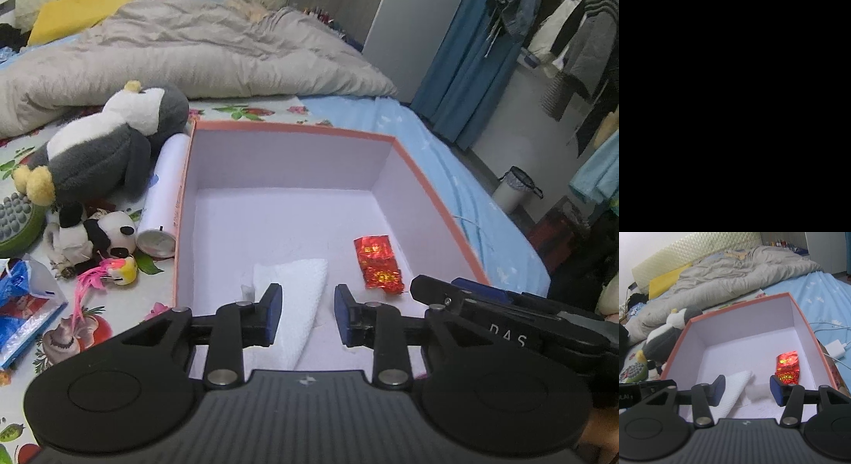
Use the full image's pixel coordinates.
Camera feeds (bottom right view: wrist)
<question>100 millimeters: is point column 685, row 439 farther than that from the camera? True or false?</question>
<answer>False</answer>
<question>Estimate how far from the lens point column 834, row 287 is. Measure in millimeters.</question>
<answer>Around 501 millimeters</answer>
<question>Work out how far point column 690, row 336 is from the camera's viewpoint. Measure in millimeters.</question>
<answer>Around 422 millimeters</answer>
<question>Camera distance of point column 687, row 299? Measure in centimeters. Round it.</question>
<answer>Around 68 centimeters</answer>
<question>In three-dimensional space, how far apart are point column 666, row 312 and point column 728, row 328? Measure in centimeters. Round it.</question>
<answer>Around 44 centimeters</answer>
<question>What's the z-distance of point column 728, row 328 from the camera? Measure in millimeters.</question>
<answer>Around 444 millimeters</answer>
